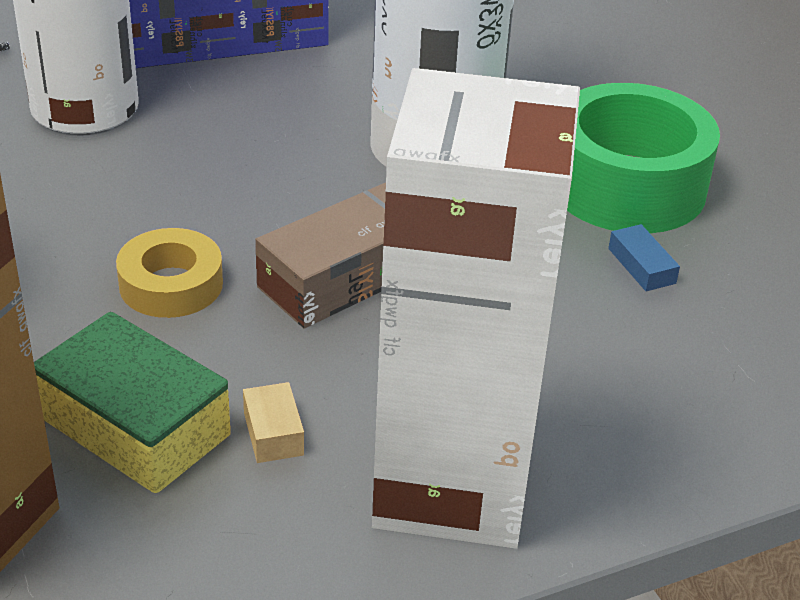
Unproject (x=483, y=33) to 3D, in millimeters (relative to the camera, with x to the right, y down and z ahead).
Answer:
(51, -164, 840)

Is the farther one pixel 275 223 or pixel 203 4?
pixel 203 4

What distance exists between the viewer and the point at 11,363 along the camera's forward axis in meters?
0.59

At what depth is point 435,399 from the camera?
1.994 ft

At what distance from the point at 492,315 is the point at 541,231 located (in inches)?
1.93

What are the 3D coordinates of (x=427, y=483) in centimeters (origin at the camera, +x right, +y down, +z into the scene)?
(1.3, 8.7, 64.3)

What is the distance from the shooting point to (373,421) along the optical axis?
72.7 cm

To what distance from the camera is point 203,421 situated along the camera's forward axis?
68.6cm

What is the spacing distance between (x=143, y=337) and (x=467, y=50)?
11.00 inches

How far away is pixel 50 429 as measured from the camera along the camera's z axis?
713mm

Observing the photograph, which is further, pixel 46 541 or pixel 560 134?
pixel 46 541

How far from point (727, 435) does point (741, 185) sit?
0.794 feet

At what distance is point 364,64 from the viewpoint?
101.5cm

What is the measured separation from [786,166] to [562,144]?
44.1cm

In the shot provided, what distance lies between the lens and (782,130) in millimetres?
968

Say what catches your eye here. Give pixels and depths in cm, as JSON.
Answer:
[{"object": "box", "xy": [467, 299], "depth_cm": 56.9}]

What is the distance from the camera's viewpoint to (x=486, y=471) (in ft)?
2.07

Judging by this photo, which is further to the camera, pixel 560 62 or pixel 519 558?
pixel 560 62
